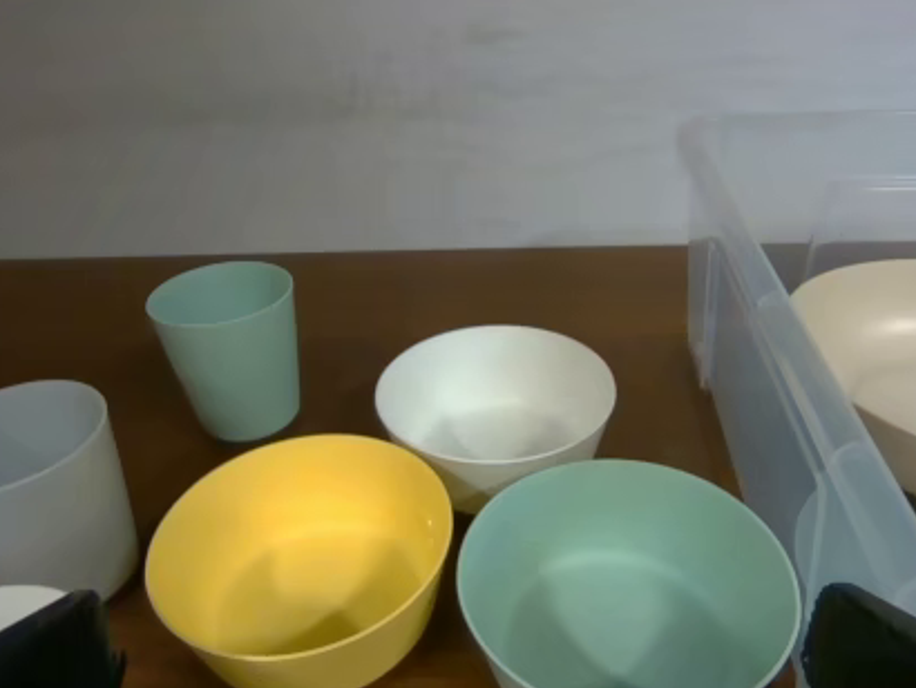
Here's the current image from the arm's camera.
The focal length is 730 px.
The left/right gap between the gripper fingers and the yellow bowl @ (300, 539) measures 7.3cm left.
To line up with the container @ (832, 190), the gripper must shift right.
Along where the gripper points, the separation between its tips and the yellow bowl is 17.9cm.
For the fingertips to be even with the container @ (832, 190), the arm must advance 36.6cm.
